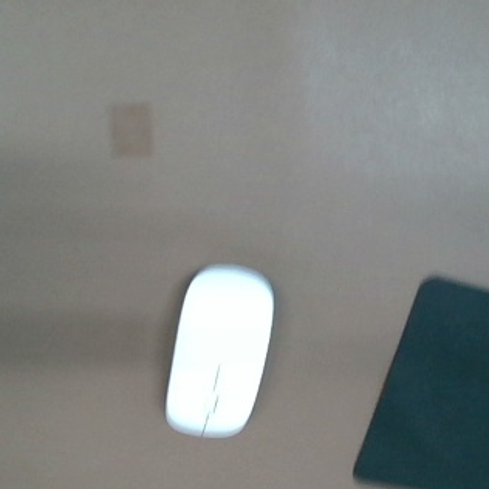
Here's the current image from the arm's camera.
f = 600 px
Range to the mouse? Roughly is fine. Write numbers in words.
Fifteen inches.
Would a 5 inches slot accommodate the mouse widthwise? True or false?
True.
